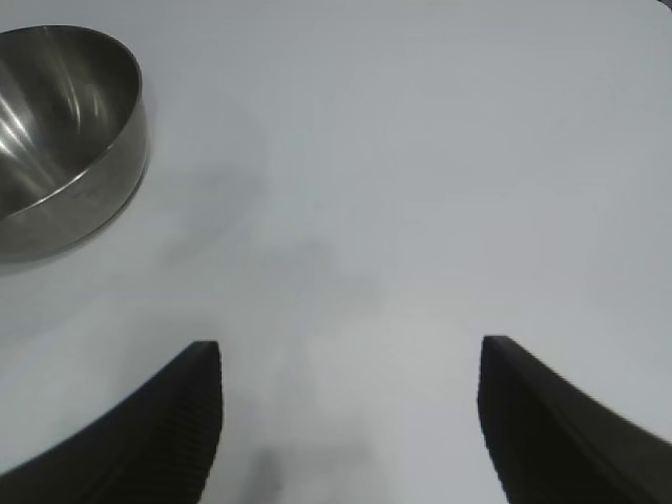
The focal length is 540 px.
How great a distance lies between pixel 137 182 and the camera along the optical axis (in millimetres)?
419

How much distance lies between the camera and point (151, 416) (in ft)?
0.285

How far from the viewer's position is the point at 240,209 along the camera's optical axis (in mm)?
419

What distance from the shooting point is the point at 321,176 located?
0.439 meters

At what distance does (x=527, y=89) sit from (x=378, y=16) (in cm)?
18.9

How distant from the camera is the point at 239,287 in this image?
0.375m

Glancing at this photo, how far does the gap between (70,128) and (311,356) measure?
299 mm

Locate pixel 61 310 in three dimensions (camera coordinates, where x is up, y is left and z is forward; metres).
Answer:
(-0.047, 0.188, 0.368)

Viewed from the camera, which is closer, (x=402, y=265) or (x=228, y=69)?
(x=402, y=265)

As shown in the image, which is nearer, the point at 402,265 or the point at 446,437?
the point at 446,437

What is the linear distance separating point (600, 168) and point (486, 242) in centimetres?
12.5

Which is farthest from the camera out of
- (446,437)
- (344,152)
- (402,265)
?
(344,152)

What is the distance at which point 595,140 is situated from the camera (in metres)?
0.456

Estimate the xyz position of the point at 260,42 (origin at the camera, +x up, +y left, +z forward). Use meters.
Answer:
(0.205, 0.081, 0.561)

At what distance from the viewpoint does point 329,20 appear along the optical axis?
1.915 feet

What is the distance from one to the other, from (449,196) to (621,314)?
0.144 meters

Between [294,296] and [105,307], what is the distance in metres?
0.128

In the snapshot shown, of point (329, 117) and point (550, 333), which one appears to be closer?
point (550, 333)

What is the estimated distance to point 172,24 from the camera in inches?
23.07

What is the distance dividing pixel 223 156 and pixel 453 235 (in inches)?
8.00

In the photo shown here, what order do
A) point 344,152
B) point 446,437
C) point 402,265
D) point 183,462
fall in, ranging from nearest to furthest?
1. point 183,462
2. point 446,437
3. point 402,265
4. point 344,152

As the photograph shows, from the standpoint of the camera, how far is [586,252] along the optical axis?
1.262ft

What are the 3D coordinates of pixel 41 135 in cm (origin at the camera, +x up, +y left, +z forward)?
(8.9, 25.4, 46.3)
